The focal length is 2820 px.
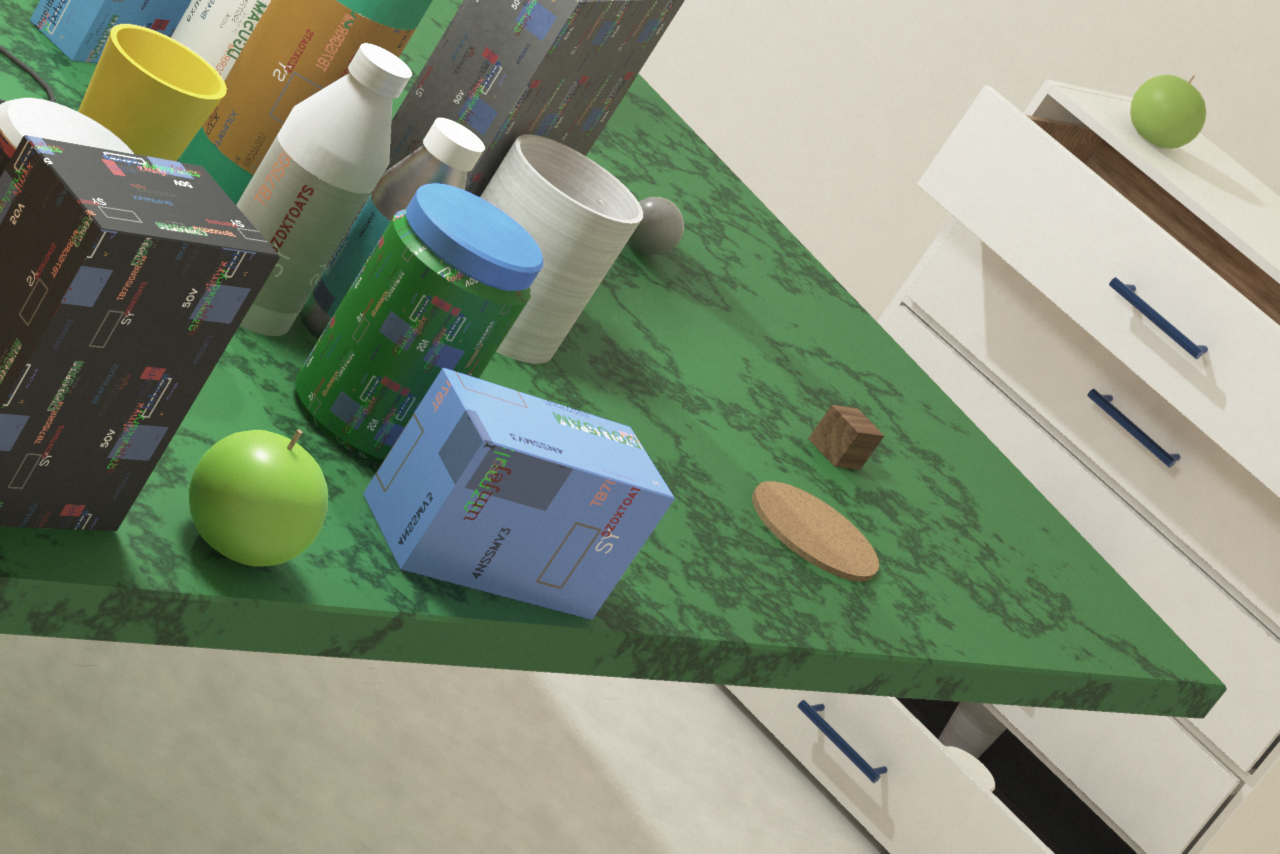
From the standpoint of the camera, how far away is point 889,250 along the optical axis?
421.7 centimetres

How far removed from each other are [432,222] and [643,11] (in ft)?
1.162

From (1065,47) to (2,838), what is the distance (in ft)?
7.769

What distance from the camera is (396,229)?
140.3 centimetres

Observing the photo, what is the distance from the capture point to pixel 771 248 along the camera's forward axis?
6.895 ft

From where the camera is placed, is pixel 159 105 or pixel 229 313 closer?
pixel 229 313

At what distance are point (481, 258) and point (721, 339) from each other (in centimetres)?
51.0

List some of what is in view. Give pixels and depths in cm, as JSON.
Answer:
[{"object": "box", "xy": [108, 321], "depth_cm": 114.5}, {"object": "jar", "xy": [417, 316], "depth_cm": 139.5}]

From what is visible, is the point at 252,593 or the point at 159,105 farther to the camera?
the point at 159,105

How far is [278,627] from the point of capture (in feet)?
4.184

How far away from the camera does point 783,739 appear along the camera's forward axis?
9.982 feet

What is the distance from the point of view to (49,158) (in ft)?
3.725

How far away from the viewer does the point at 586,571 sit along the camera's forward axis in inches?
55.20

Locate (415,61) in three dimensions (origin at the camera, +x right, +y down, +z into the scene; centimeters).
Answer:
(-15.9, -25.9, 200.1)

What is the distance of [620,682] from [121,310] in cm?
187.1

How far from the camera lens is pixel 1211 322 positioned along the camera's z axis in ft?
9.097

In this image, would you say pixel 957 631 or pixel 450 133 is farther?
pixel 957 631

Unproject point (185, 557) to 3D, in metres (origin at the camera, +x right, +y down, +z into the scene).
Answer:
(-0.202, 0.058, 1.253)
